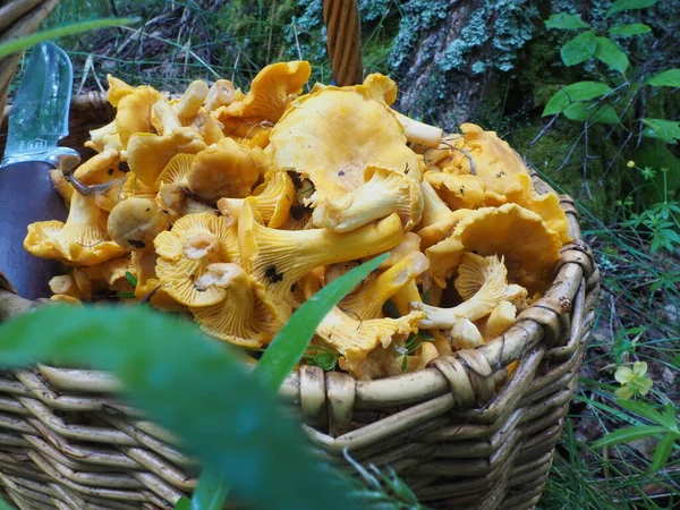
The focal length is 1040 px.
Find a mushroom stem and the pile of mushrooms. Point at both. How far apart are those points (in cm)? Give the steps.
Mushroom stem: at (419, 132), depth ≈ 57.0 cm
Pile of mushrooms: at (305, 220), depth ≈ 52.1 cm
Difference in the image plane ≈ 7.9 cm
Depth difference = 57.0 − 52.1 = 4.9 cm
Distance = √(difference in the image plane² + depth difference²) = √(7.9² + 4.9²) = 9.3 cm
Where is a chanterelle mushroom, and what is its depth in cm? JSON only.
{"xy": [303, 252], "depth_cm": 48.5}
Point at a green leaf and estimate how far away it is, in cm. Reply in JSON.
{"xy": [306, 326], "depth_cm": 35.3}
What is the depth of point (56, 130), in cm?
62.1
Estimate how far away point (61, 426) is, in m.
0.459
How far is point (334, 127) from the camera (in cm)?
52.5
